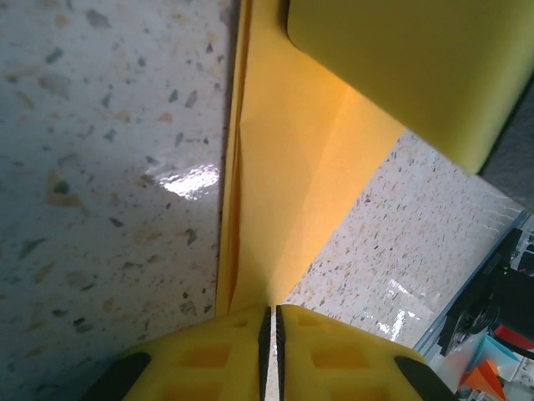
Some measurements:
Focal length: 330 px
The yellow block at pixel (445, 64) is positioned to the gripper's right.
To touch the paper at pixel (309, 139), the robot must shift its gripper 9 mm to the right, 50 mm up and 9 mm forward.
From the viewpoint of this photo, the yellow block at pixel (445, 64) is 39 mm away.
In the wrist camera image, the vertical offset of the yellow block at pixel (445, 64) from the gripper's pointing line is 70 mm up.
